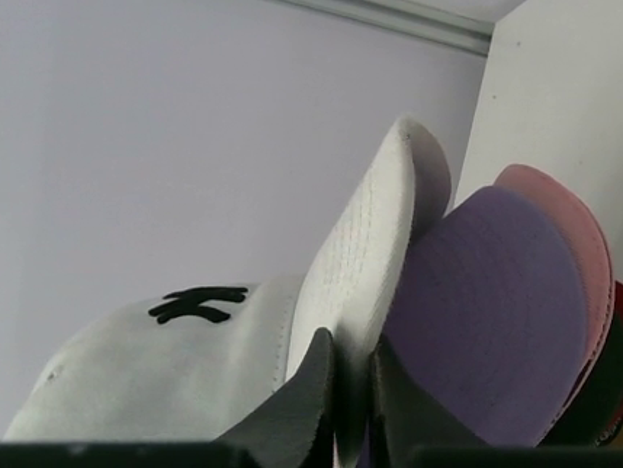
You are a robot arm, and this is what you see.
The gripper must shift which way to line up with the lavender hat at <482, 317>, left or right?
Right.
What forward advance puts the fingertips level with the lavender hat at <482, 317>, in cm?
0.9 centimetres.
